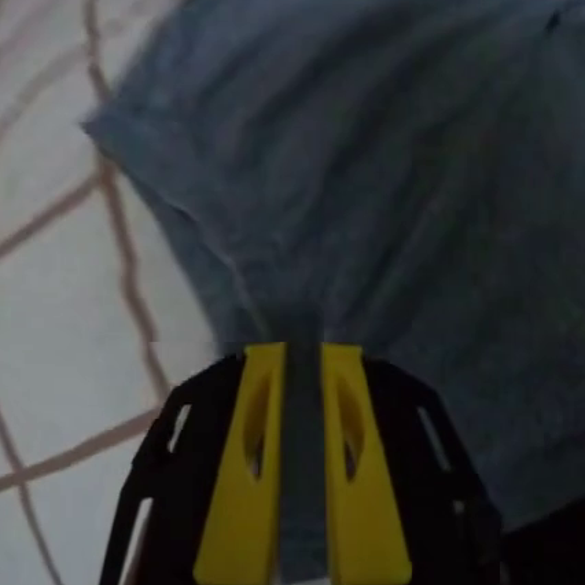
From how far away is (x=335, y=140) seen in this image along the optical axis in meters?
0.300

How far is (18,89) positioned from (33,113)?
0.088 m

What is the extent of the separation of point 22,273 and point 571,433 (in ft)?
1.710

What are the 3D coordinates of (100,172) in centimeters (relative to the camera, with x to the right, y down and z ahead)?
(-19.0, -12.6, 35.6)

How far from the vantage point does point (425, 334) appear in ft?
0.856

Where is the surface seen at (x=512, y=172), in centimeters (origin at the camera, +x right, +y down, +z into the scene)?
(16.8, -9.7, 26.7)

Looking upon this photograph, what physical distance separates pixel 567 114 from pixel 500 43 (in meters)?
0.088

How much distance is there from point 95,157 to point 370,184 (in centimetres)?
27.6

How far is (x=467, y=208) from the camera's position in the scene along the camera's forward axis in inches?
10.65

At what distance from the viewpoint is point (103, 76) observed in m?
0.390

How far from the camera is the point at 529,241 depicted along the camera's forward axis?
0.256 meters

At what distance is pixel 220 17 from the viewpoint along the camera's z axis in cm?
34.6

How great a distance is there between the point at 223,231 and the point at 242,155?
0.219 ft

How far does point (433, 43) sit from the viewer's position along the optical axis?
29.7cm

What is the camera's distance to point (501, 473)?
231 millimetres

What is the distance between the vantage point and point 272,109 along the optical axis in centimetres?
31.5

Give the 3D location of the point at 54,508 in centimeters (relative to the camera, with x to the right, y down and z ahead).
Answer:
(-25.5, 21.8, 31.8)

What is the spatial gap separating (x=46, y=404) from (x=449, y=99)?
46.4 cm
